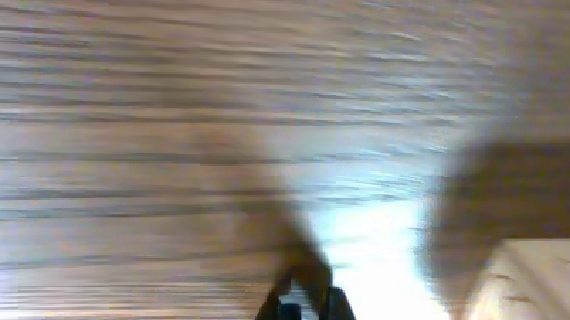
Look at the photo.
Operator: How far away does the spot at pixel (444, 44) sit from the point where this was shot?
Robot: 7.6 centimeters
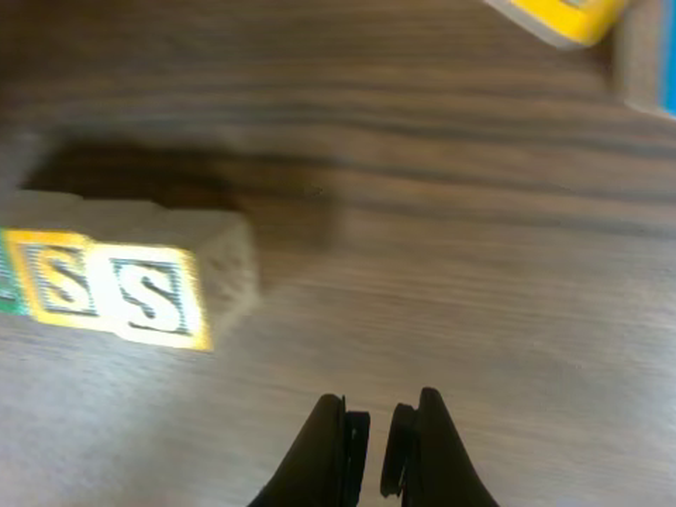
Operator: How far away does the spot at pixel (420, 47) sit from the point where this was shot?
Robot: 10.8 centimeters
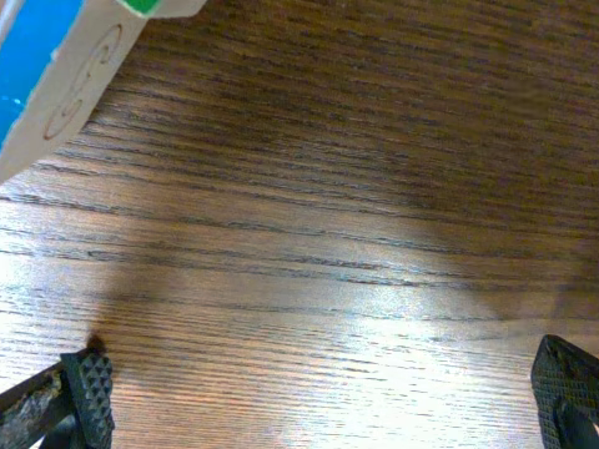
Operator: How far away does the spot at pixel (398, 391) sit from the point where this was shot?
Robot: 11.1 centimeters
